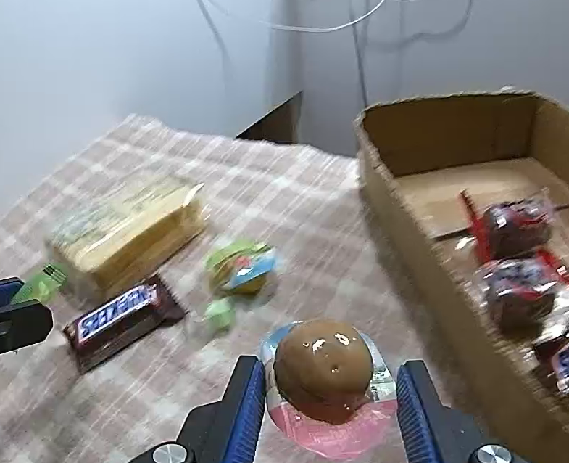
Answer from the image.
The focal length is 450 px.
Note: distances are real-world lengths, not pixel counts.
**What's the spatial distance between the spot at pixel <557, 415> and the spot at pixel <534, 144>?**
Roughly 27.8 cm

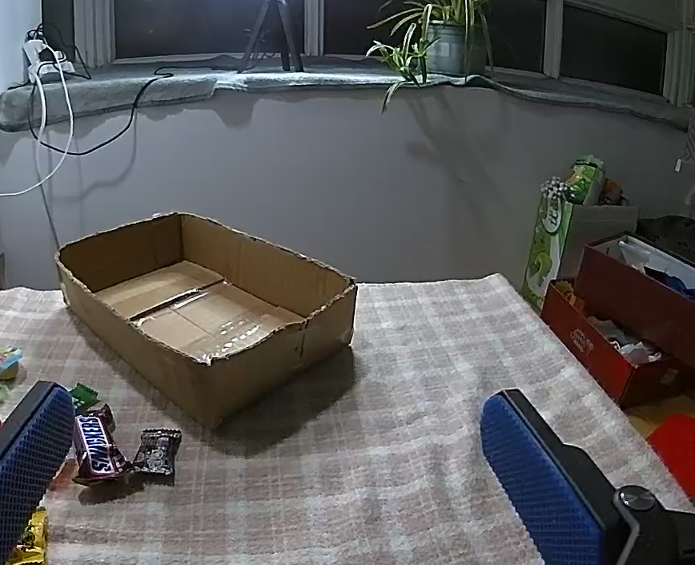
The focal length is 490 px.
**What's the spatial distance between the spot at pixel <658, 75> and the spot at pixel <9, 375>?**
Roughly 231.6 cm

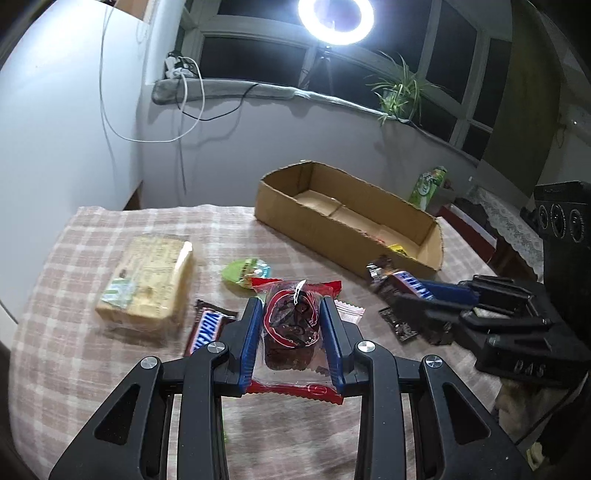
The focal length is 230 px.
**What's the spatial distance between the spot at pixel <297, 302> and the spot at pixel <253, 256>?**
Roughly 16.0 cm

